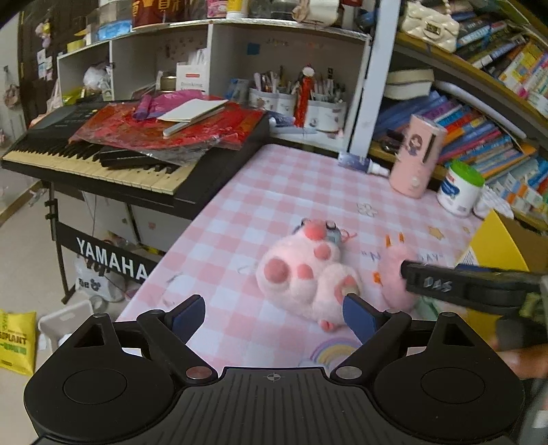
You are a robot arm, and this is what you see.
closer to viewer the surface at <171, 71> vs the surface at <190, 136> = the surface at <190, 136>
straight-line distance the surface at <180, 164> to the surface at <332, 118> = 0.483 m
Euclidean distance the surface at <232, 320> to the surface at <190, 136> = 0.340 m
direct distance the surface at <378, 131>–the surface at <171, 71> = 0.757 m
